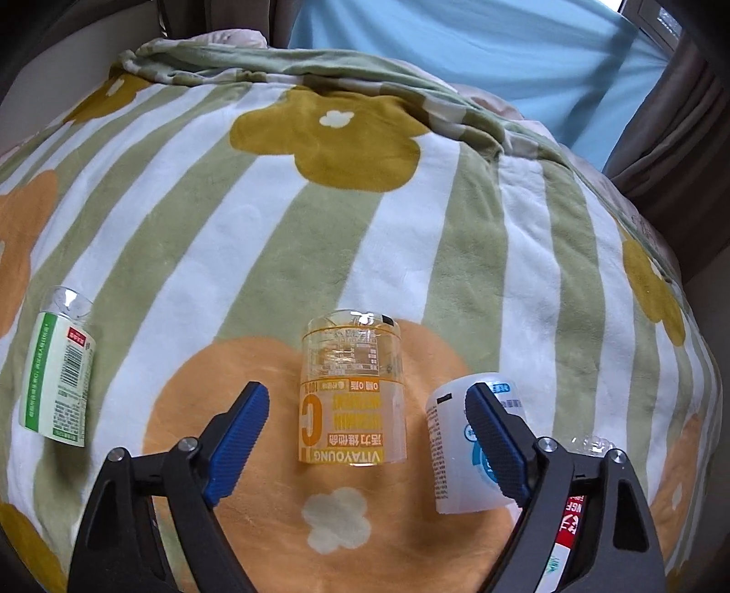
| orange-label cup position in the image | (351, 402) |
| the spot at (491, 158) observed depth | 13.7 inches |
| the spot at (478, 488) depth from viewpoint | 4.5 inches |
